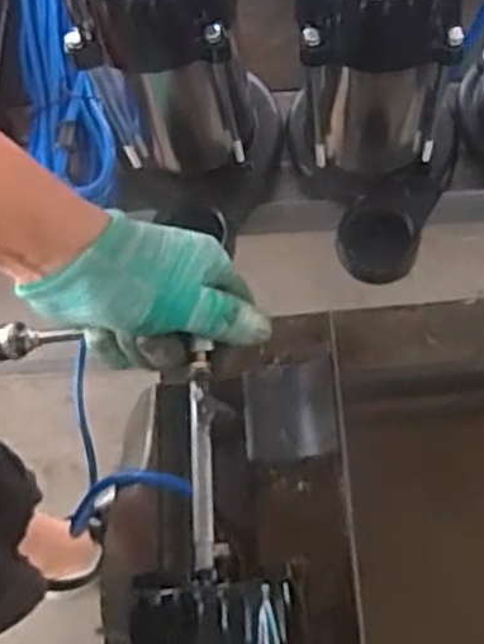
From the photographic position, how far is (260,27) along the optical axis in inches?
24.92

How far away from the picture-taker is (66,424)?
137.4 cm

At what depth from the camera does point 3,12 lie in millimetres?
652

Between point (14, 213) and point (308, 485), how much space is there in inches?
9.71

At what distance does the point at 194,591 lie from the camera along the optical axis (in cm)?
44.3

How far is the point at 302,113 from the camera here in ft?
1.881

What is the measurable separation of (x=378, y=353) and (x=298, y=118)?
177 mm

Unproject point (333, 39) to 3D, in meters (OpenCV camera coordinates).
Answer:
(0.048, -0.149, 0.407)

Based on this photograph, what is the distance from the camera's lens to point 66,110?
56.8 cm

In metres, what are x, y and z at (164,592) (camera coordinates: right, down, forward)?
(-0.038, 0.132, 0.445)

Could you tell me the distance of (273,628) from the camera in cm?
44.0

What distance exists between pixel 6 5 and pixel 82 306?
34.5cm

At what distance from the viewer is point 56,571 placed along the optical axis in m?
1.162

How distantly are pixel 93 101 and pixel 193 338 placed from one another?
20.9 centimetres

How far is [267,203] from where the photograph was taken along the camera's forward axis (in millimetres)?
589

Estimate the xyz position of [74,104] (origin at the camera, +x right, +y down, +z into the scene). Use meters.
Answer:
(-0.120, -0.157, 0.570)

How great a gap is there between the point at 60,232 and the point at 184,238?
0.070 meters
